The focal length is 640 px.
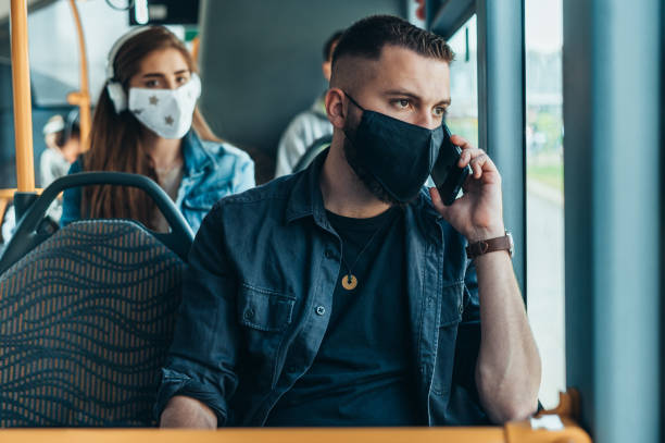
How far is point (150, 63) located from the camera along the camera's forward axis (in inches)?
95.2

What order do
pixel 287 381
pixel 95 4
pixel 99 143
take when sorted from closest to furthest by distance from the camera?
1. pixel 287 381
2. pixel 99 143
3. pixel 95 4

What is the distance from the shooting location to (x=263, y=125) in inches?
201

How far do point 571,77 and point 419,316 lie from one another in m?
0.70

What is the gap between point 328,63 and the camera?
357 cm

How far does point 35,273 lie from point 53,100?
7498mm

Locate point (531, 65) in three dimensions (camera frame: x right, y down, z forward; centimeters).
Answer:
(56, -44, 181)

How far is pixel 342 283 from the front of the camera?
4.66 ft

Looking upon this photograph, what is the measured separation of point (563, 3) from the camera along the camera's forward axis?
833 mm

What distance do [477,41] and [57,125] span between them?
18.8 feet

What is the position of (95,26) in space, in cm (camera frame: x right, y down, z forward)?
(-292, -239, 791)

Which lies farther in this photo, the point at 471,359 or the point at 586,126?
the point at 471,359

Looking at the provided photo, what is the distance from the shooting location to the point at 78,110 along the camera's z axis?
779 centimetres

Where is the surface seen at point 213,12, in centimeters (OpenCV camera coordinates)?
(-94, -164, 507)

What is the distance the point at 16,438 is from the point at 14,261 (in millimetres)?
946

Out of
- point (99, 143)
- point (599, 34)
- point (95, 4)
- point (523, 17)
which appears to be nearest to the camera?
point (599, 34)

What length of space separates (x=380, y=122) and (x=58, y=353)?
2.89ft

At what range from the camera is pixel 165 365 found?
1.33 metres

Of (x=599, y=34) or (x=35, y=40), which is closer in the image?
(x=599, y=34)

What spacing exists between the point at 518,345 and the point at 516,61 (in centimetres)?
89

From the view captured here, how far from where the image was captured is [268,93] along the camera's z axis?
5109 millimetres

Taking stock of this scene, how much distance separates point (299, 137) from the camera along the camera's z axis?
3.89 meters
